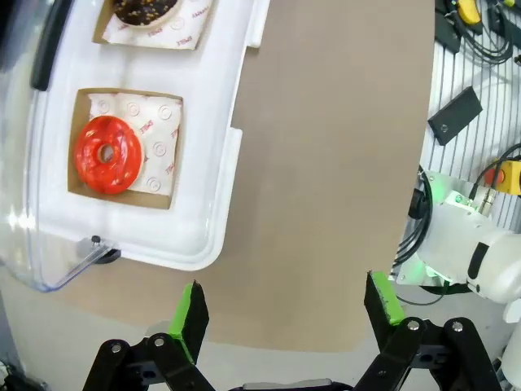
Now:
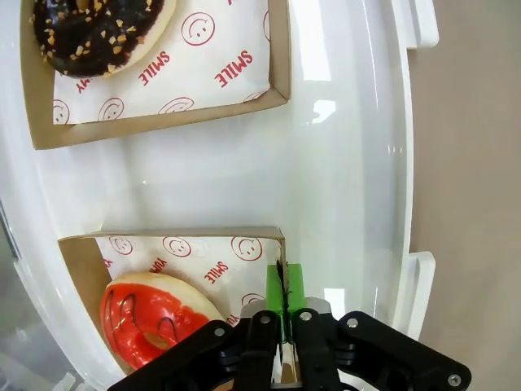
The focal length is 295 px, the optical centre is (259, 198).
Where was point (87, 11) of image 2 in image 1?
[143, 1]
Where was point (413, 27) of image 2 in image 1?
[251, 38]
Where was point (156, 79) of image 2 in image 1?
[154, 37]
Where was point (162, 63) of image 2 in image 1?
[158, 32]
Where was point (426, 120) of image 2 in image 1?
[255, 79]
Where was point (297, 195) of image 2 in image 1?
[191, 93]
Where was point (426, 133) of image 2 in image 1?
[253, 85]
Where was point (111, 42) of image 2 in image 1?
[147, 15]
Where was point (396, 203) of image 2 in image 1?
[229, 104]
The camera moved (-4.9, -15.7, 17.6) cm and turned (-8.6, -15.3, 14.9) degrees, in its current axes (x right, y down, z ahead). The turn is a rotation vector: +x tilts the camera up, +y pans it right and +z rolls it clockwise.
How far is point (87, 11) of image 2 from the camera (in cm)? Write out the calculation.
In image 1: (143, 1)
Lens distortion: too large to triangulate
Estimated depth: about 10.0 cm
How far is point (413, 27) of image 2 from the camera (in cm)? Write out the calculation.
In image 1: (251, 38)
Lens distortion: too large to triangulate
Estimated depth: about 9.6 cm
